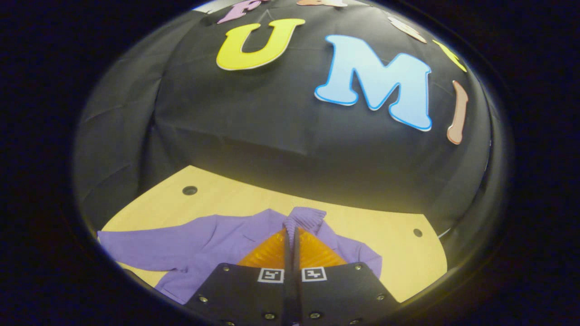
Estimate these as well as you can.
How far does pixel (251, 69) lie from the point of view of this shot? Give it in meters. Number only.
0.334
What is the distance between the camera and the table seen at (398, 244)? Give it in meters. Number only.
0.290
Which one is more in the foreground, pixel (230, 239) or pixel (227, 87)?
pixel (230, 239)
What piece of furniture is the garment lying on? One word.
Table
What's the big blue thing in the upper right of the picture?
It's a blue letter M with a white border.
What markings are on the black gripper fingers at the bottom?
Each finger has a square black and white fiducial-style marker on it.
